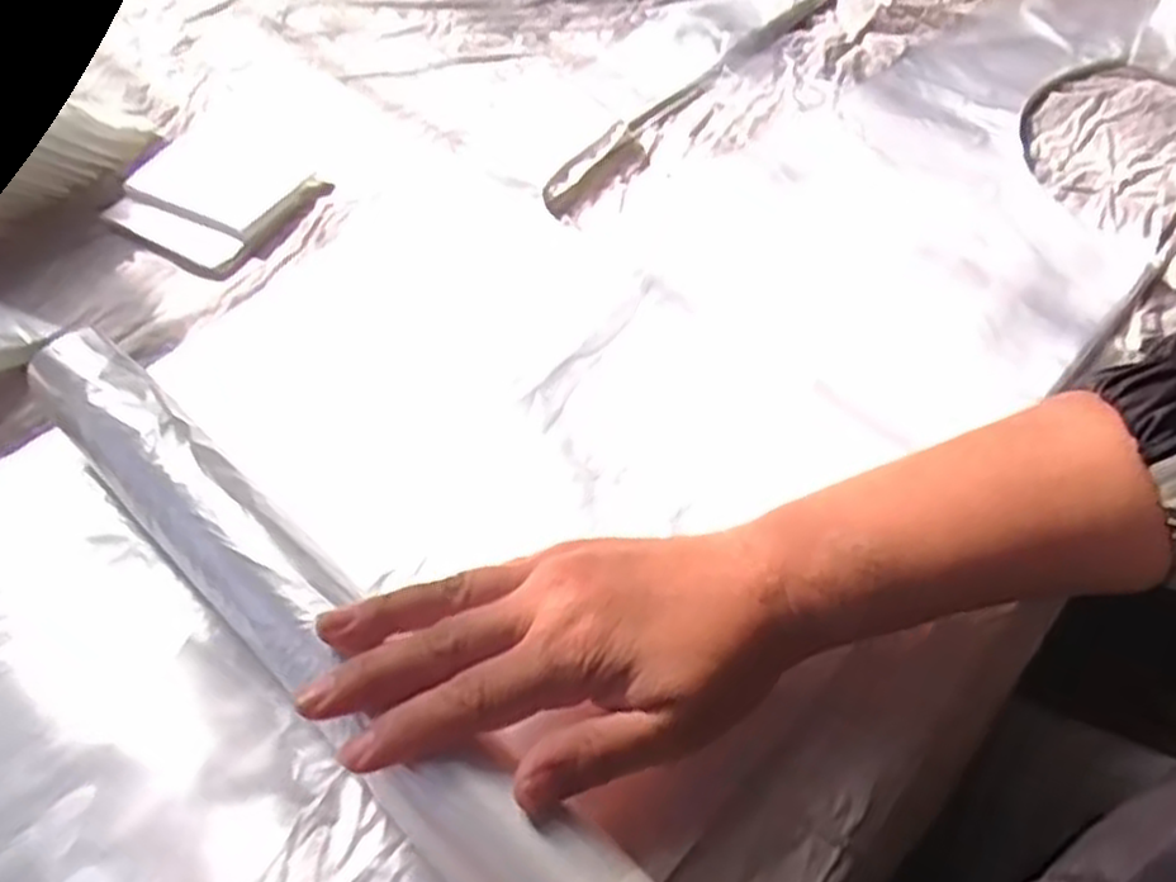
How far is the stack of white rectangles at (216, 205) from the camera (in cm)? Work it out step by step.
Opposite edges: (103, 216), (332, 183)
True size ≈ 12.3 cm
Size in pixels = √((332 − 103)² + (216 − 183)²) = 231 px
Focal length ≈ 940 px
Depth = focal length × true size / size in pixels = 940 × 12.3 / 231 = 50.1 cm
